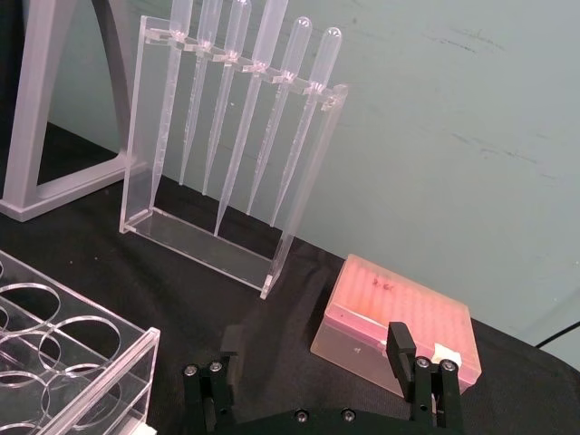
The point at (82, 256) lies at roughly 12.0 in from the camera.
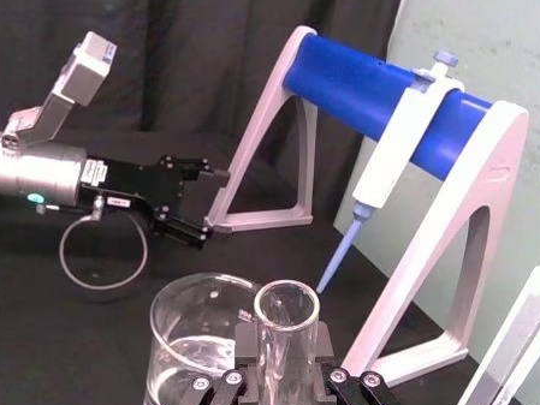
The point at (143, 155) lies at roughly 32.0 in from the camera.
